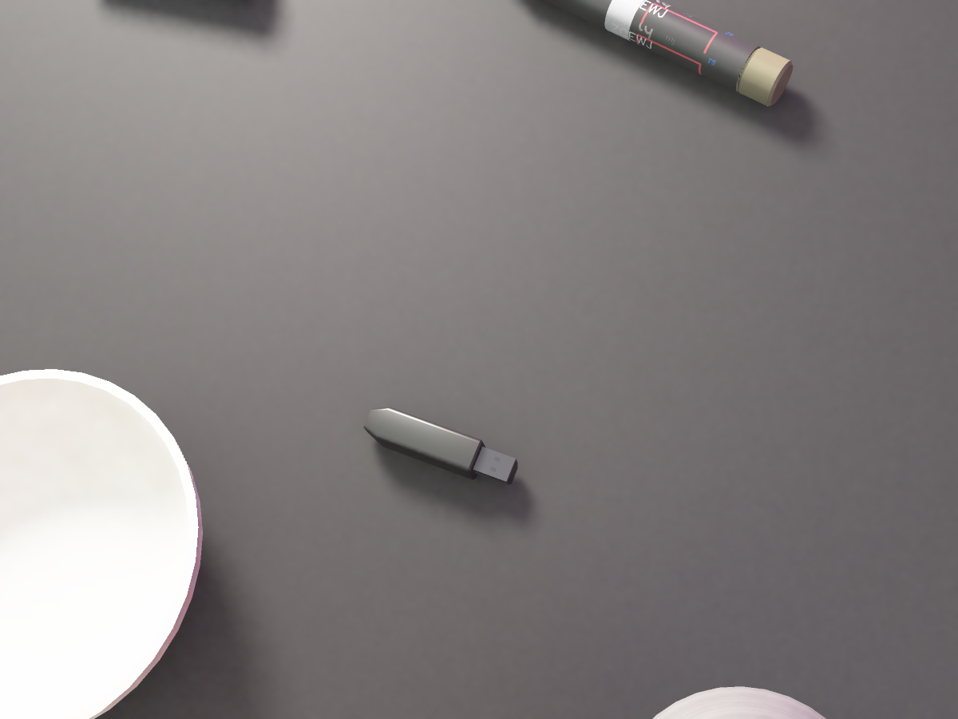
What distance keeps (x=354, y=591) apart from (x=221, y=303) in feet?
0.38

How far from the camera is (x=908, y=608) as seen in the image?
14.22 inches

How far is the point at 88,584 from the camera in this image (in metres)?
0.40

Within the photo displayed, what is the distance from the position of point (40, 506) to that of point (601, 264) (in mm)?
206

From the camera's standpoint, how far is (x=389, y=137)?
44.4cm

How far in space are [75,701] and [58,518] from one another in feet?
0.21

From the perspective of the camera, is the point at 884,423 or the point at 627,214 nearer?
the point at 884,423

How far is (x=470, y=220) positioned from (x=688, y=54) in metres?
0.10

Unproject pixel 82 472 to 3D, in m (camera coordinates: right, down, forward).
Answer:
(-0.134, 0.038, 0.411)

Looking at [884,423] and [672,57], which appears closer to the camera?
[884,423]

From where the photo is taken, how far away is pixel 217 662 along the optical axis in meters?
0.39

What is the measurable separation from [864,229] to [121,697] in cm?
27.6

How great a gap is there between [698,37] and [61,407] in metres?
0.25

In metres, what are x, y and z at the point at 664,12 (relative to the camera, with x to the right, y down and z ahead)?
(0.065, -0.121, 0.426)

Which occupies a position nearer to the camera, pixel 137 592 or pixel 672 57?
pixel 137 592

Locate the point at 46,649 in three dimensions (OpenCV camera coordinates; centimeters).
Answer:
(-13.9, 9.3, 39.2)

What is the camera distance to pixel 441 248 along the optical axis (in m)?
0.42

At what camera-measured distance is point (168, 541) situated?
0.40 meters

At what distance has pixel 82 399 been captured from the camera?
39.8 centimetres

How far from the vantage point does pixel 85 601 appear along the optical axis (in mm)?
396

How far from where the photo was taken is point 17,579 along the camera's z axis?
15.83 inches
